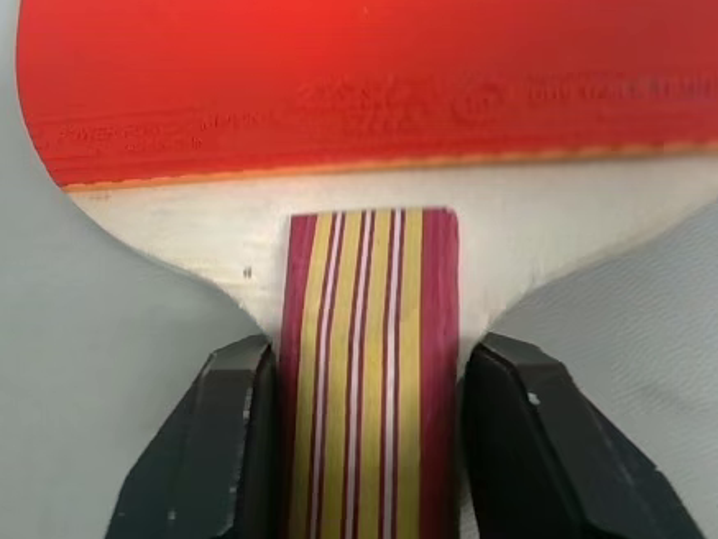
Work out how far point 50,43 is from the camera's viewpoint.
~11.6 cm
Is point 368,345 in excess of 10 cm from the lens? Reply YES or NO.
NO
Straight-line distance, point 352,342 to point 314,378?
~0.7 cm
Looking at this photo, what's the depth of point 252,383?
~7.6 cm
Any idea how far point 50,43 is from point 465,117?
~7.7 cm
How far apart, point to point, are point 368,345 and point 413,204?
~2.4 cm
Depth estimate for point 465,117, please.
~10.1 cm
